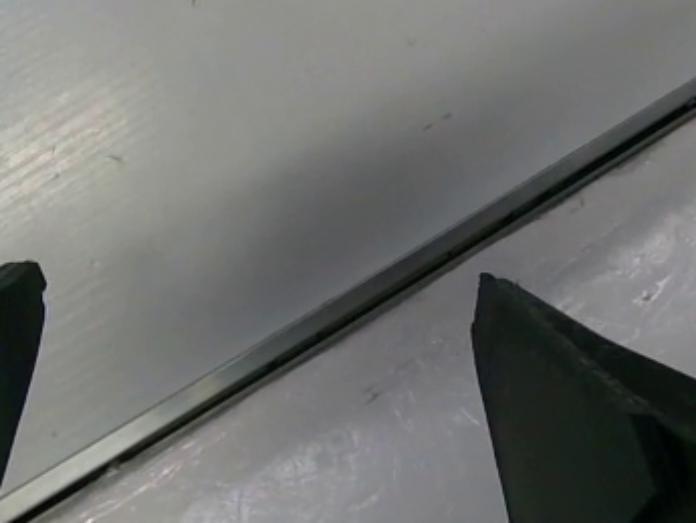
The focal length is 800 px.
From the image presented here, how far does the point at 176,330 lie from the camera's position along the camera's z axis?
0.845ft

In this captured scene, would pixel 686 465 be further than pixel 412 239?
No

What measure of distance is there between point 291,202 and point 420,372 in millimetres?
71

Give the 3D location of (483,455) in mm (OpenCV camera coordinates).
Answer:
(45, 65, 277)

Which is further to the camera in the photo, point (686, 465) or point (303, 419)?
point (303, 419)

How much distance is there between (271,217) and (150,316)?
2.00 inches

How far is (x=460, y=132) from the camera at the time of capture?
0.268m

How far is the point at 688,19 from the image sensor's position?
0.279 m

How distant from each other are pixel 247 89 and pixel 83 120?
5.3 centimetres

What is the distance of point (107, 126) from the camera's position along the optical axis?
0.246m

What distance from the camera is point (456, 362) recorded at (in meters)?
0.272

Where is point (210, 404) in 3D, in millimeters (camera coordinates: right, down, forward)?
(-45, 47, 262)

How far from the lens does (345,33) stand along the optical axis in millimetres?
257

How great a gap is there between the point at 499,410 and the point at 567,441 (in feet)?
0.105

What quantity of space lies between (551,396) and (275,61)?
6.90 inches

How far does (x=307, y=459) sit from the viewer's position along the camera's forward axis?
26.6cm

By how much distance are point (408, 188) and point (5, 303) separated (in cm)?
16.2

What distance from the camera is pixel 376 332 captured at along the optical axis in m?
0.266

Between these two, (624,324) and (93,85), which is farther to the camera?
(624,324)

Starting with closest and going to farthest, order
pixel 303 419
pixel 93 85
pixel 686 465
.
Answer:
pixel 686 465 < pixel 93 85 < pixel 303 419

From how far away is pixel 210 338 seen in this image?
26.0 centimetres

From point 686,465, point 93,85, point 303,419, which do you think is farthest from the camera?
point 303,419

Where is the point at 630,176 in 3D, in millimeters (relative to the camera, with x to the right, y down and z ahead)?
(96, -29, 277)
